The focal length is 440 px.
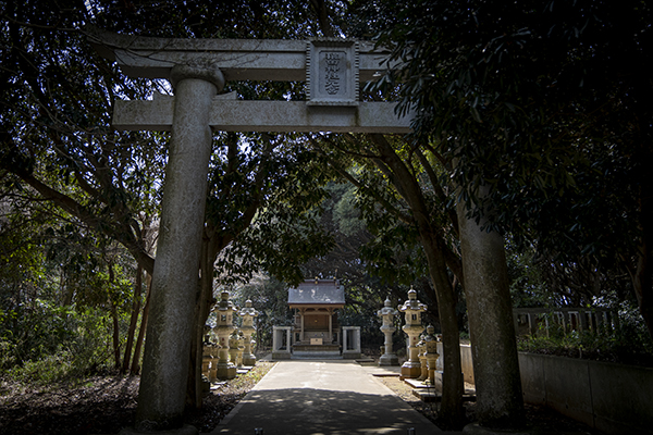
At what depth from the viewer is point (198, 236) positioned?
4387 mm

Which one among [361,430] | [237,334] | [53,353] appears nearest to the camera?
[361,430]

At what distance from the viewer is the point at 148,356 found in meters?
3.99

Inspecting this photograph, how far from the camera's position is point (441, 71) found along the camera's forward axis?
353 cm

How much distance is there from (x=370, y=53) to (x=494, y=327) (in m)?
3.08

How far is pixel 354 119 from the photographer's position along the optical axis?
4676 mm

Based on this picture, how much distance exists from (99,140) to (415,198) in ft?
14.7

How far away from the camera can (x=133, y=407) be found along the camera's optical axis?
759 centimetres

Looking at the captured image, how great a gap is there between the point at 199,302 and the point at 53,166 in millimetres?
3164

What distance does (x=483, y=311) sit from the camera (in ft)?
13.6

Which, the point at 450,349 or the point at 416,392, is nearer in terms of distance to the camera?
the point at 450,349

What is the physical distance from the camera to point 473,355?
4.20m

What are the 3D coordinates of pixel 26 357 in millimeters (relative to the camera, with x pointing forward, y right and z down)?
(10953, -7444, 3472)

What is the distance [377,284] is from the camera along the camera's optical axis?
69.8 feet

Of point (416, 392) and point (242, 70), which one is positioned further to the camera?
point (416, 392)

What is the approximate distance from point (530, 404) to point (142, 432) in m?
6.81

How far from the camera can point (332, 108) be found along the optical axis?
466cm

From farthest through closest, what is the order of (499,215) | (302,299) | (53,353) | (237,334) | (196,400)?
(302,299)
(237,334)
(53,353)
(196,400)
(499,215)

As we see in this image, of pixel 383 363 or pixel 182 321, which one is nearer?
pixel 182 321

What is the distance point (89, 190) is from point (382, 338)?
2151cm

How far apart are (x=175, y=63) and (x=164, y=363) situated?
3025 mm

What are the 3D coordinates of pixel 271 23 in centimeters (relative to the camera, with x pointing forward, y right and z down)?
(735, -92, -324)

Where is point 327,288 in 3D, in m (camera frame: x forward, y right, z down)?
(22.58, 0.03, 3.65)
